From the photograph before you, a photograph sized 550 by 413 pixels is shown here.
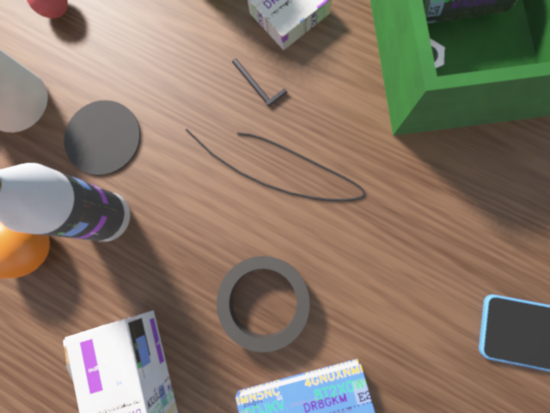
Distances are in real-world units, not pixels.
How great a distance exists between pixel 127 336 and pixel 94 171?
0.218 metres

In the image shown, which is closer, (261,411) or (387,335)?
(261,411)

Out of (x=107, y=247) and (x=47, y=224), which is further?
(x=107, y=247)

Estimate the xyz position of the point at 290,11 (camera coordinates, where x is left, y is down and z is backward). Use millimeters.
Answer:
(-20, -241, -457)

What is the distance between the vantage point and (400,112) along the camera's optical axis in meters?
0.415

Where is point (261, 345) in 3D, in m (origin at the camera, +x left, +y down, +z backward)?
(0.015, 0.152, -0.405)

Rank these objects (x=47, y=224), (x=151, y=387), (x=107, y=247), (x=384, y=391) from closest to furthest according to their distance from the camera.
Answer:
(x=47, y=224)
(x=151, y=387)
(x=384, y=391)
(x=107, y=247)

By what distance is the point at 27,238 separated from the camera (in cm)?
41.0

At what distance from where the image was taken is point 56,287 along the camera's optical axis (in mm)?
453

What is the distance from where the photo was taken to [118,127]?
1.562 feet

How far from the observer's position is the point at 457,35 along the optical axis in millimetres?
468

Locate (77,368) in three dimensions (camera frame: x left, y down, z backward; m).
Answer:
(0.195, 0.160, -0.365)

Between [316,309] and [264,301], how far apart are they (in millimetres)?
62

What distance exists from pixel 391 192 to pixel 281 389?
257mm

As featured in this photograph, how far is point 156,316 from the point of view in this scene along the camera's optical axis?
17.35 inches

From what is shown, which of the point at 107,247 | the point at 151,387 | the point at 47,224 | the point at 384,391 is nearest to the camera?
the point at 47,224

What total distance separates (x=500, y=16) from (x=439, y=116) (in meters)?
0.185

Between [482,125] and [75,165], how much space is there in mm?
511

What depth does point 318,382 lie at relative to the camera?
39.7 cm

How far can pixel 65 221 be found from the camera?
34.4 cm

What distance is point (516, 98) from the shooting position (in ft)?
1.249

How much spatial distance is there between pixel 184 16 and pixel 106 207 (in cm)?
28.1
